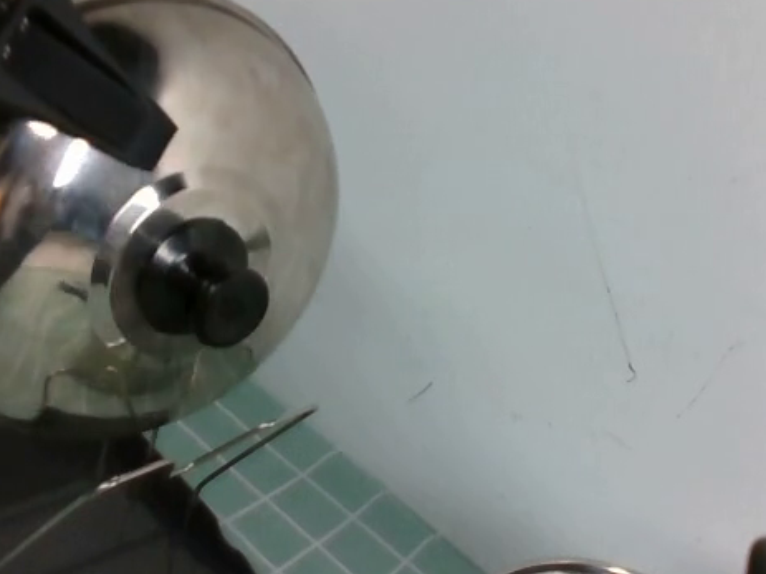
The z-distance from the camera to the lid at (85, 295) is 42 cm.
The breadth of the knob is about 6 cm.
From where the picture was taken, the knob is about 43 cm away.
